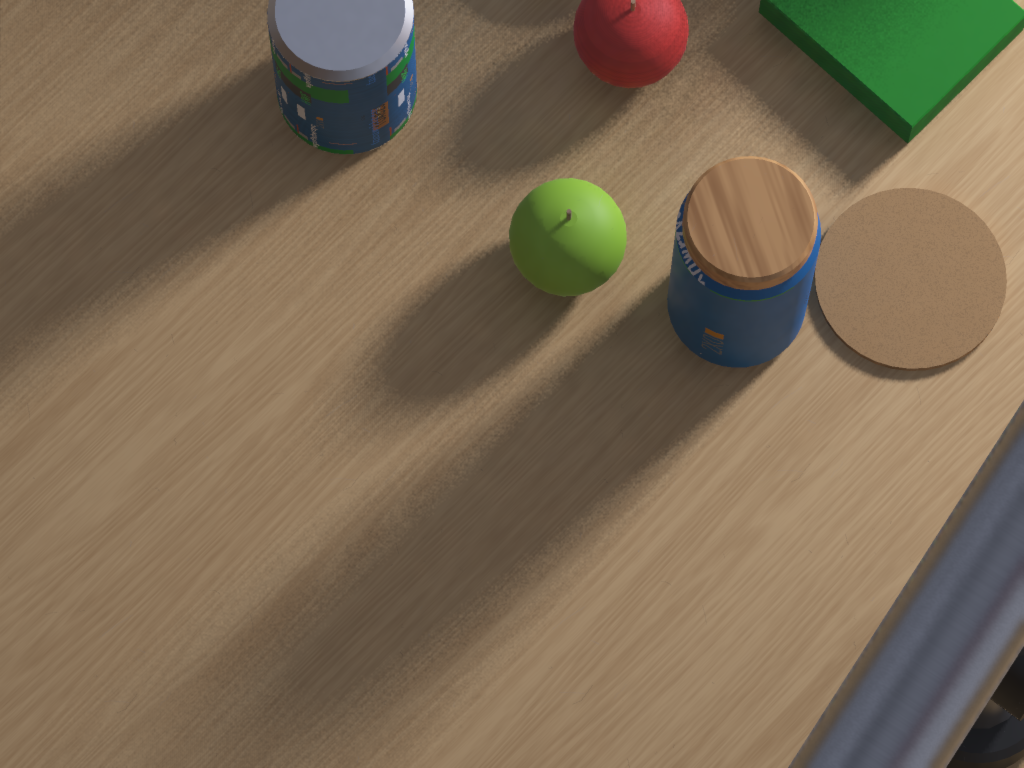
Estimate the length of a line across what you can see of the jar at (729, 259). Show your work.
True size ≈ 7.0 cm
Opposite edges: (673, 253), (814, 270)
Size in the image = √((814 − 673)² + (270 − 253)²) = 142 px
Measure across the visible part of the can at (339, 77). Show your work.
True size ≈ 7.4 cm
Opposite edges: (275, 77), (416, 77)
Size in the image = 416 − 275 = 141 px
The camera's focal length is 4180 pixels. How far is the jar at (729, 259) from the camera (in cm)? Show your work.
Depth = focal length × true size ÷ size in the image = 4180 × 7.0 ÷ 142 = 206.1 cm
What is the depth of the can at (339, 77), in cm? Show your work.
Depth = focal length × true size ÷ size in the image = 4180 × 7.4 ÷ 141 = 219.4 cm
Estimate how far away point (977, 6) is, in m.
2.20
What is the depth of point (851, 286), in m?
2.17
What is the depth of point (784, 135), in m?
2.21
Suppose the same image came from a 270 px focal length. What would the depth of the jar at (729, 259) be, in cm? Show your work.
Depth = focal length × true size ÷ size in the image = 270 × 7.0 ÷ 142 = 13.3 cm
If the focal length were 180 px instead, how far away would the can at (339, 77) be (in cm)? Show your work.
Depth = focal length × true size ÷ size in the image = 180 × 7.4 ÷ 141 = 9.4 cm
